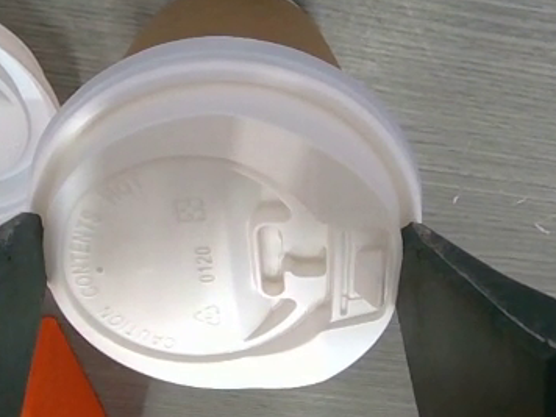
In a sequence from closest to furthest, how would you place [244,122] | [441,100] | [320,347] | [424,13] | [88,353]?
[244,122] < [320,347] < [424,13] < [441,100] < [88,353]

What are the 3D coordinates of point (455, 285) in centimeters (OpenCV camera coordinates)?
(2.8, 1.2, 11.2)

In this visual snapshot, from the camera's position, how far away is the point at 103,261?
142 mm

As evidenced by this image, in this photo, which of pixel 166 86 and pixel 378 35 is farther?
pixel 378 35

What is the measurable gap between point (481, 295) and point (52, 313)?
0.784 ft

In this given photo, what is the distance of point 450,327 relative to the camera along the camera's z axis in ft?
0.375

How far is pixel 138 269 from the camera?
0.471 ft

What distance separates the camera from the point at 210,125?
0.125 m

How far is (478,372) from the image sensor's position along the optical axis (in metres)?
0.102

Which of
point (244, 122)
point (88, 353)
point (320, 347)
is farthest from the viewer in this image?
point (88, 353)

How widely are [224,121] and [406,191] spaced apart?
4.1 cm

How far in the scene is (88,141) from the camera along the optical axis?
0.426 feet

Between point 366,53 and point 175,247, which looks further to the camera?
point 366,53

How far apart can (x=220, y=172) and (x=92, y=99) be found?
0.095 ft

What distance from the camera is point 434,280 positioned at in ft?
0.396

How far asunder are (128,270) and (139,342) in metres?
0.021

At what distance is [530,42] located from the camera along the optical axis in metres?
0.230

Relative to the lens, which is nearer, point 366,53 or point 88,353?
point 366,53

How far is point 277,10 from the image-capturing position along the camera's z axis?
193 mm

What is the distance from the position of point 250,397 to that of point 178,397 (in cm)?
3.5

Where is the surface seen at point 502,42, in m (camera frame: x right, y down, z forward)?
(0.076, -0.056, 0.229)

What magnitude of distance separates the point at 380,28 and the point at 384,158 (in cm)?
10.1

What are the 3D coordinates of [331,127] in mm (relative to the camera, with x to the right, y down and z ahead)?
(10, -16, 129)
